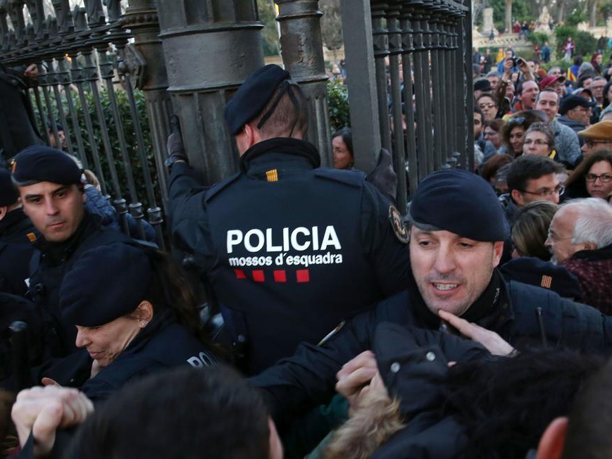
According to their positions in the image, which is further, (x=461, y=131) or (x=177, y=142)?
(x=461, y=131)

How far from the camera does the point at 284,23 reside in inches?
86.0

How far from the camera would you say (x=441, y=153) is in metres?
3.28

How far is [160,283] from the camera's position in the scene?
2.08m

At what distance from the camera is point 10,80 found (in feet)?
13.4

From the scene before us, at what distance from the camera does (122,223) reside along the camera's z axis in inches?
136

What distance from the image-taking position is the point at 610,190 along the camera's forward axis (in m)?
4.05

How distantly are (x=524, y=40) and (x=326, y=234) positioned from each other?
3544 centimetres

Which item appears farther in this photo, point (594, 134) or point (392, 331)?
point (594, 134)

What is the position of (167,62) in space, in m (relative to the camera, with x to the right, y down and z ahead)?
(-0.52, -0.63, 2.28)

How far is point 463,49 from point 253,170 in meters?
2.37

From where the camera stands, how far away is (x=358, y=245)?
201cm

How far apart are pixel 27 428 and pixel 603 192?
3.93 metres

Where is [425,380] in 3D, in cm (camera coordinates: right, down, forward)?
(23, 29, 114)

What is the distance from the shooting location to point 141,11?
8.29ft

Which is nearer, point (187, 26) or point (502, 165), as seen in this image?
point (187, 26)

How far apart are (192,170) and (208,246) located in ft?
1.42

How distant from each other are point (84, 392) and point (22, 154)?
1.53 meters

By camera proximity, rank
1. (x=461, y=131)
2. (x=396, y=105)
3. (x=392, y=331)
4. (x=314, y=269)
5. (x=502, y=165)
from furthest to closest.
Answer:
(x=502, y=165), (x=461, y=131), (x=396, y=105), (x=314, y=269), (x=392, y=331)

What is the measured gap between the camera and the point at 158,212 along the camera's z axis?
10.3ft

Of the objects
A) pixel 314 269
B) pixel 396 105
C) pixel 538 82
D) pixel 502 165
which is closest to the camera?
pixel 314 269

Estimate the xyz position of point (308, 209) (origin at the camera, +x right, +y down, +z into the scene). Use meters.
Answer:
(0.01, -0.07, 2.03)

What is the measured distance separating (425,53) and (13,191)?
2.21 meters
